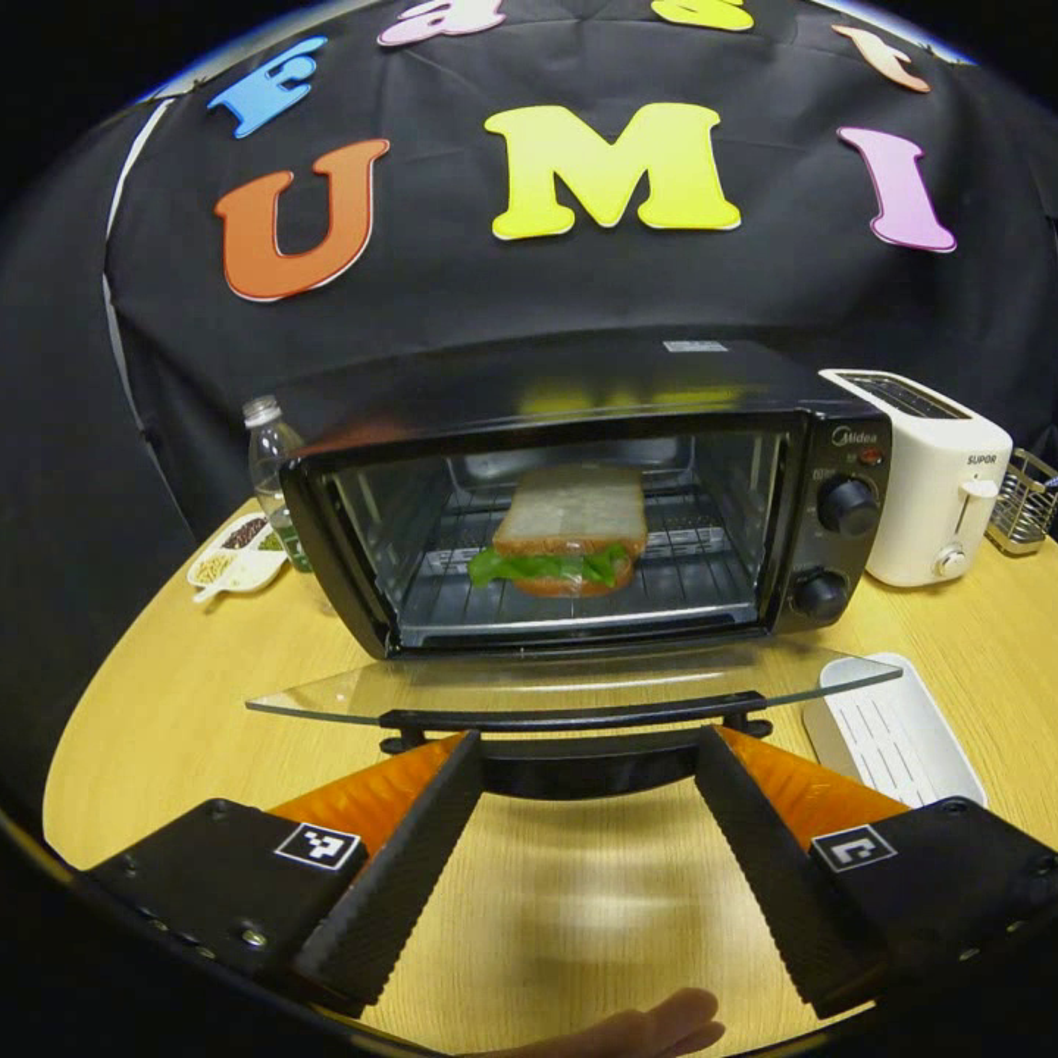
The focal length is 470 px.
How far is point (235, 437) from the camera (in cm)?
60.9
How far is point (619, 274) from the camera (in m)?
0.533
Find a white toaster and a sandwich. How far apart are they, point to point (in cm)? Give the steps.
White toaster: at (948, 443), depth ≈ 25.2 cm
Sandwich: at (569, 538), depth ≈ 30.5 cm
Offset in the image plane ≈ 27.1 cm
Depth offset = 30.5 − 25.2 = 5.3 cm
Straight-line distance = √(offset in the image plane² + depth offset²) = √(27.1² + 5.3²) = 27.6 cm
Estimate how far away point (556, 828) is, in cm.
21.0
